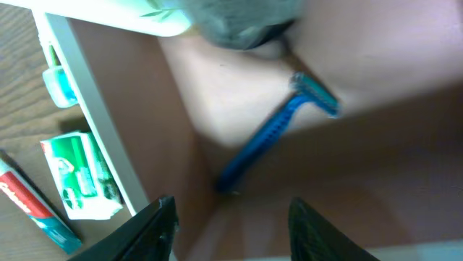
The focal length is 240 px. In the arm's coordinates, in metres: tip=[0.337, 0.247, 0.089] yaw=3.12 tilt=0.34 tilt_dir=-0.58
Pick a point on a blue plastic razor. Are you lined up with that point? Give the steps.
Blue plastic razor: at (264, 141)
Where the gripper would land: (265, 145)
Gap right in the picture: about -0.001 m
Gap up in the picture: about 0.004 m
Picture right, in the arm's axes = (cos(yaw), sin(yaw)) = (cos(3.12), sin(3.12)) = (-1.000, 0.022)
Picture up, in the arm's axes = (-sin(yaw), cos(yaw)) = (-0.022, -1.000)
Move = gap right * picture right + gap up * picture up = -0.001 * (-1.000, 0.022) + 0.004 * (-0.022, -1.000) = (0.001, -0.004) m
New position = tip + move = (0.337, 0.247) + (0.001, -0.004) = (0.338, 0.243) m
Length of the move = sqrt(0.001^2 + (-0.004)^2) = 0.004 m
Lined up (within 0.02 m)? 0.004 < 0.02, so yes
